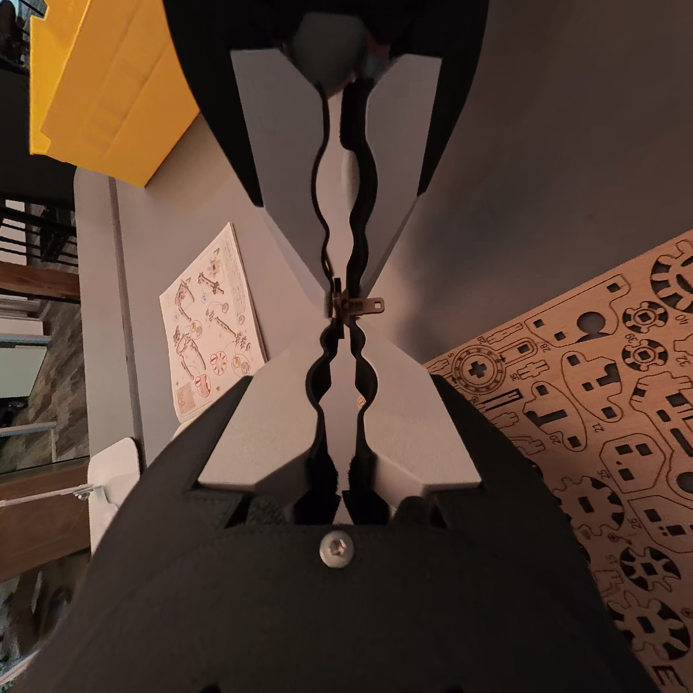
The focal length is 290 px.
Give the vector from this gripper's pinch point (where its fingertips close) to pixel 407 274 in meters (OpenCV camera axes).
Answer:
(0.037, -0.029, 0.022)

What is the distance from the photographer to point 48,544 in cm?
178.5

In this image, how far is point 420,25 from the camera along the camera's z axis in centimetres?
8.7

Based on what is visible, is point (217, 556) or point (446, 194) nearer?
point (217, 556)

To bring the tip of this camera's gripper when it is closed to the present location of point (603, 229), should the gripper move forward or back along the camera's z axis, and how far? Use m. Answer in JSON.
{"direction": "back", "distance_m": 0.027}

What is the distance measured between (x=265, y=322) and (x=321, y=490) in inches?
5.31

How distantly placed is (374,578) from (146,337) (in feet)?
1.32

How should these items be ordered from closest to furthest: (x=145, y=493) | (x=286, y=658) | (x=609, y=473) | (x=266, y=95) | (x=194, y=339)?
(x=286, y=658) → (x=145, y=493) → (x=266, y=95) → (x=609, y=473) → (x=194, y=339)

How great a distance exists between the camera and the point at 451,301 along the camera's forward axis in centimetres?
16.0

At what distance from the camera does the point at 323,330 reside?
0.390ft

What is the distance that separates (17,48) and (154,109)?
466.9 cm

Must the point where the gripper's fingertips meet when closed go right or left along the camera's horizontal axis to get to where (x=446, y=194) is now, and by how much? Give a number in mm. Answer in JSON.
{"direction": "right", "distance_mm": 57}

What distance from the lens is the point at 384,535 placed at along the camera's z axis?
5.2 centimetres

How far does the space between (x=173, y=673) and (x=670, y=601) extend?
6.50 inches

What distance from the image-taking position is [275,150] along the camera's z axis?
9.7 centimetres

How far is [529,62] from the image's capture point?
146mm

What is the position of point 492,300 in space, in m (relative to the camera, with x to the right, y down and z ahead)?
(0.074, -0.023, 0.148)

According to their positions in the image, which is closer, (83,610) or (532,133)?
(83,610)

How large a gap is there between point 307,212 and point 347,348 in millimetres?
101

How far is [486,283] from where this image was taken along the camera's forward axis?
0.15m

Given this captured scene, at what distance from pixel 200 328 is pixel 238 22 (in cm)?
25.3

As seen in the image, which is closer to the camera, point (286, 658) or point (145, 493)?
point (286, 658)

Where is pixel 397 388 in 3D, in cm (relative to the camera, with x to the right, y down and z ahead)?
(1.6, 1.3, 9.0)

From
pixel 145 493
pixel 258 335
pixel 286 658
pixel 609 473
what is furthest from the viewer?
pixel 258 335

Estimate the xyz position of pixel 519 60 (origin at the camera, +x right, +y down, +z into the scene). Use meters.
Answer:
(0.088, -0.146, 0.148)

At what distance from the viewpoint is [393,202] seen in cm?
11.7

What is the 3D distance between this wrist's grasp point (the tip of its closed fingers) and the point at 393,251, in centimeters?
6.1
